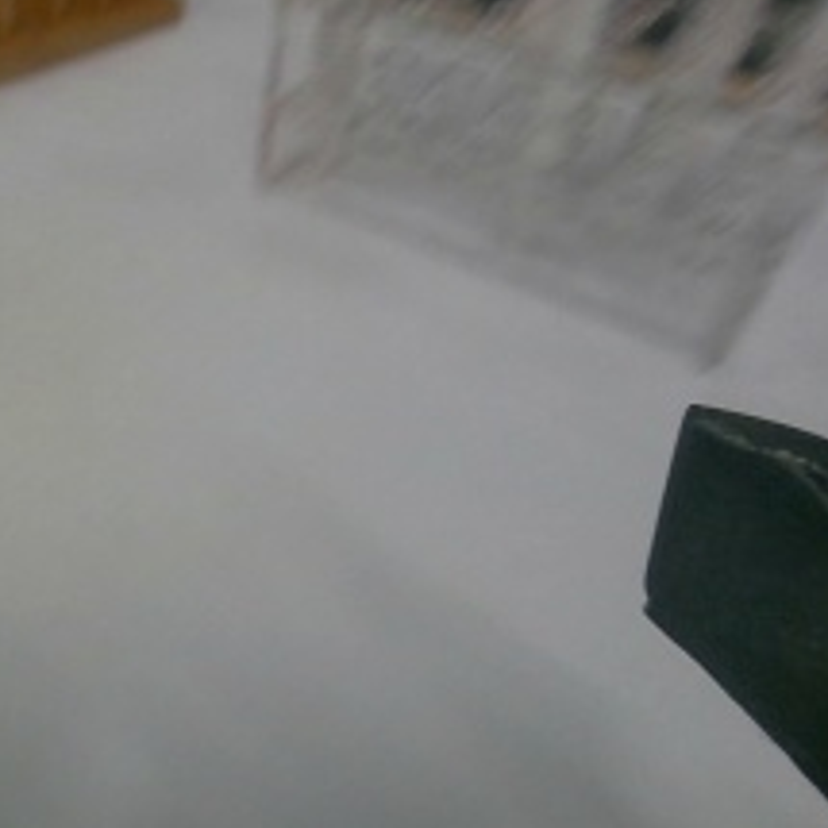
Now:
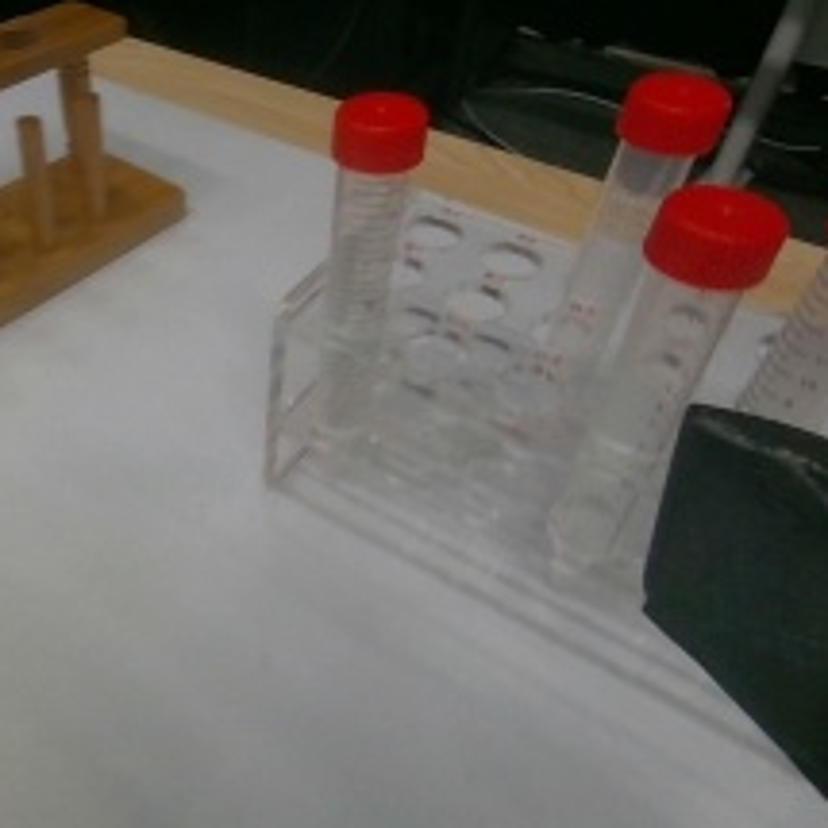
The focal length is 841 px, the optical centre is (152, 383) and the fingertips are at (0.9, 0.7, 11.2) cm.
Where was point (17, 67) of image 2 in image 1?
out of view
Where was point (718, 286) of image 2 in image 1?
out of view
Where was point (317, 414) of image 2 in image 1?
[316, 104]
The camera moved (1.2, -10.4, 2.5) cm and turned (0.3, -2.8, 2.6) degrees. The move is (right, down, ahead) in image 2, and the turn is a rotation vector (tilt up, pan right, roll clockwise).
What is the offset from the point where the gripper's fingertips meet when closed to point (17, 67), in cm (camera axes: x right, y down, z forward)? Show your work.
In image 1: out of view, so can't triangulate
Depth ≈ 32.4 cm
Right of the camera = (x - centre x) × depth / focal length = (17 - 152) × 32.4 / 841 = -5.2 cm
Down from the camera = (y - centre y) × depth / focal length = (67 - 383) × 32.4 / 841 = -12.2 cm
Offset = (right, down, depth) - fingertips = (-5.2, -12.2, 32.4) - (0.9, 0.7, 11.2) = (-6.1, -12.9, 21.2) cm
Between the fingers? no
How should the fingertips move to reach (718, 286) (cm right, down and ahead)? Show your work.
In image 1: out of view, so can't triangulate
Depth ≈ 15.3 cm
Right of the camera = (x - centre x) × depth / focal length = (718 - 152) × 15.3 / 841 = 10.3 cm
Down from the camera = (y - centre y) × depth / focal length = (286 - 383) × 15.3 / 841 = -1.8 cm
Offset = (right, down, depth) - fingertips = (10.3, -1.8, 15.3) - (0.9, 0.7, 11.2) = (9.4, -2.5, 4.1) cm
Between the fingers? no
